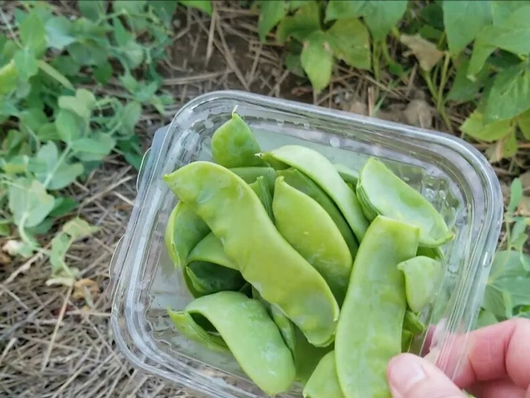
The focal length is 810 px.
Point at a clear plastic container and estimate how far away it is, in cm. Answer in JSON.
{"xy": [342, 145], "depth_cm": 40.3}
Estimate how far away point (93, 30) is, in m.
0.542
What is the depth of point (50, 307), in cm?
52.3
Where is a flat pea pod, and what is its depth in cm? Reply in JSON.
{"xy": [374, 318], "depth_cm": 34.7}
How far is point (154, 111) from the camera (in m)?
0.569
